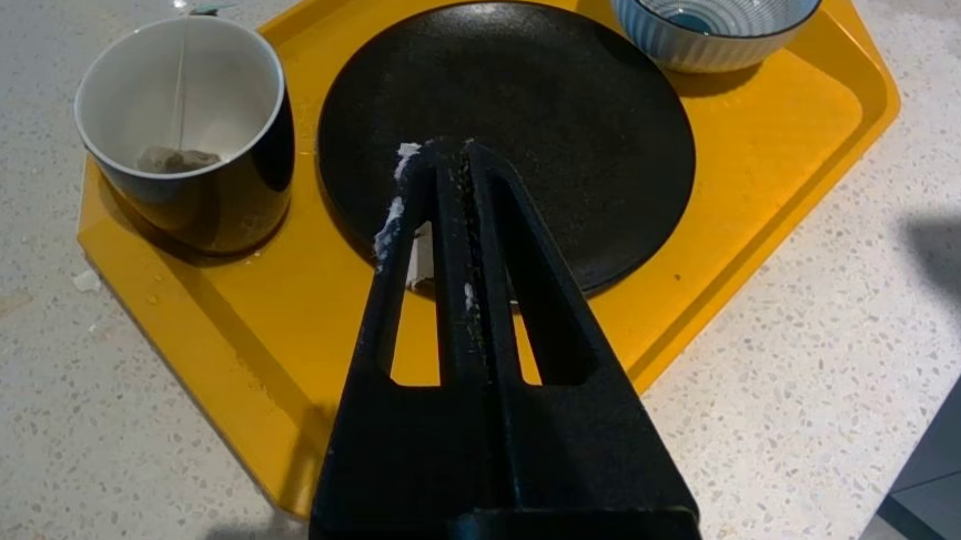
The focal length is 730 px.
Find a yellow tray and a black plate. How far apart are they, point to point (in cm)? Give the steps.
Yellow tray: pixel (249, 322), depth: about 35.8 cm
Black plate: pixel (509, 74), depth: about 43.6 cm
Offset across the image: about 19.5 cm
Depth offset = 43.6 - 35.8 = 7.8 cm
Straight-line distance = sqrt(offset across the image^2 + depth offset^2) = sqrt(19.5^2 + 7.8^2) = 21.0 cm
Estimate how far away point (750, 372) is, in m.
0.347
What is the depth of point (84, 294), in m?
0.372
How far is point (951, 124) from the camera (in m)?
0.425
